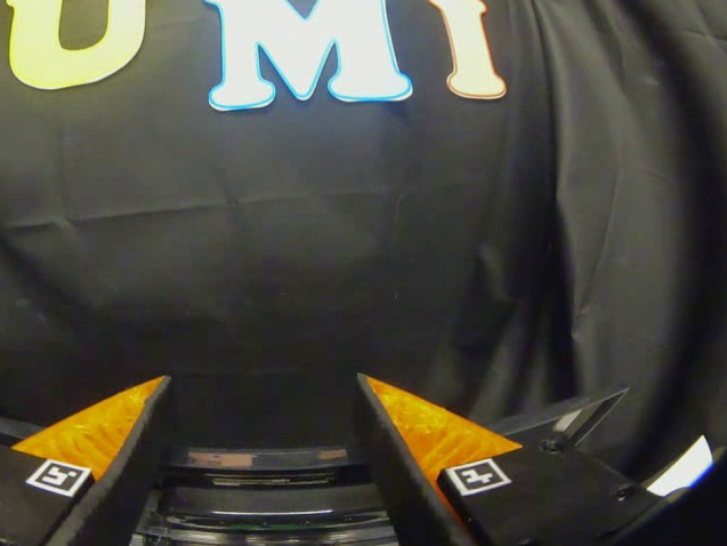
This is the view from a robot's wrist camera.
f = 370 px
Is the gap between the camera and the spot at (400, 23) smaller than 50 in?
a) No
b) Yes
b)

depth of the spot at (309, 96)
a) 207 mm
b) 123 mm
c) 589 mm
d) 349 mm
c)

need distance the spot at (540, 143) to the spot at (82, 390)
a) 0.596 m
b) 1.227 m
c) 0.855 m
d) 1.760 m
b)

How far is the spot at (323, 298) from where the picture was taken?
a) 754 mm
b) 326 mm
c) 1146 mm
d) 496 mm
a)

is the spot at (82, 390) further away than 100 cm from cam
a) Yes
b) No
b)

